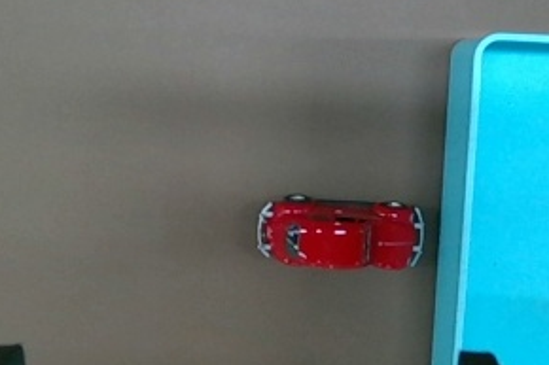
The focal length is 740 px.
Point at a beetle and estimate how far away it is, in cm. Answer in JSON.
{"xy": [336, 235], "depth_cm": 48.4}
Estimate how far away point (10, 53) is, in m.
0.512
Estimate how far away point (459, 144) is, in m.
0.465
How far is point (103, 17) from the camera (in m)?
0.510
